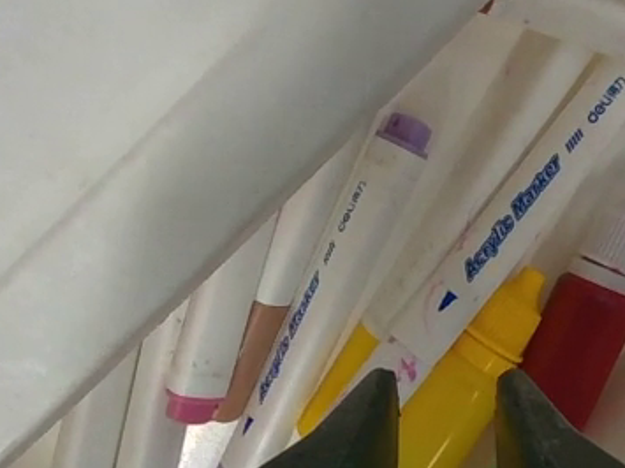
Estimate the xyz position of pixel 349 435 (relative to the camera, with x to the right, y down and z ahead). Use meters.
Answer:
(0.005, 0.027, 0.103)

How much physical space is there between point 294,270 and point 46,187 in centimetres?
7.8

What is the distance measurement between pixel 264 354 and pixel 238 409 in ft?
0.046

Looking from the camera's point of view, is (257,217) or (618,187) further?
(618,187)

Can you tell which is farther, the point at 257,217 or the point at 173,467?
the point at 173,467

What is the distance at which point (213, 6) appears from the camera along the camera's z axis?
10.0 centimetres

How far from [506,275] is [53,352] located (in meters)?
0.097

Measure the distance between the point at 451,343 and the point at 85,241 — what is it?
89 millimetres

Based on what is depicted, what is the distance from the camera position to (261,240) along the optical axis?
17.0cm

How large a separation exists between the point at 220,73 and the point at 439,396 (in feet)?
0.317

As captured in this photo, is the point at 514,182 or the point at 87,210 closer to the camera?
the point at 87,210

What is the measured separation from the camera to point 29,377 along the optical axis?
99mm

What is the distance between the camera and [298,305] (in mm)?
176

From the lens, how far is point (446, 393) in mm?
163

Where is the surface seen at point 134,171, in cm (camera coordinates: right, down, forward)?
(-2.0, -0.7, 9.5)

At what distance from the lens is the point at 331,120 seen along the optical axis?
0.305ft

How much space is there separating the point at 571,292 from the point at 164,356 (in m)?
0.093

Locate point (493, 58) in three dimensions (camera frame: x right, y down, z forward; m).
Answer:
(0.042, -0.041, 0.175)

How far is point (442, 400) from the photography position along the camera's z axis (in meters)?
0.164

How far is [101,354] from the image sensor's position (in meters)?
0.098

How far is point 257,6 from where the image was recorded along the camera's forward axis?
10.0 cm
